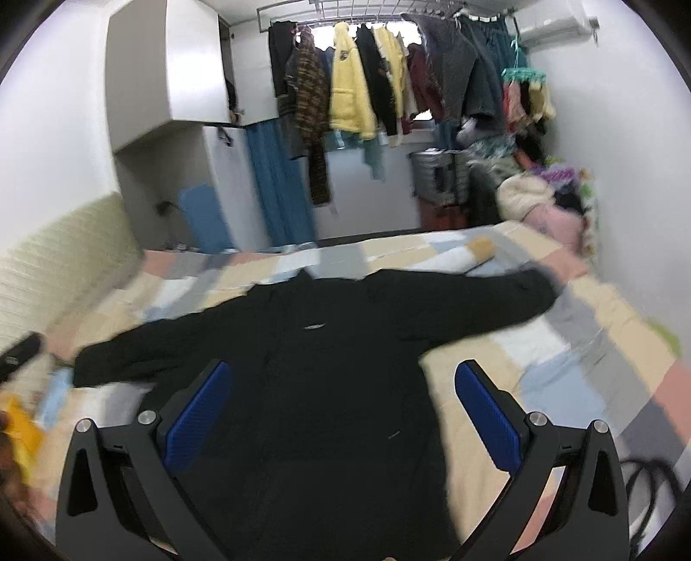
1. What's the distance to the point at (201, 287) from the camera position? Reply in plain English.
Its depth is about 90.5 cm.
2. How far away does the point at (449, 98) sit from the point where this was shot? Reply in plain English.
Approximately 113.9 cm.
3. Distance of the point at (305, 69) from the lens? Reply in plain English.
It's about 95.1 cm away.
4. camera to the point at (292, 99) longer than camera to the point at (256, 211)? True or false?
False.
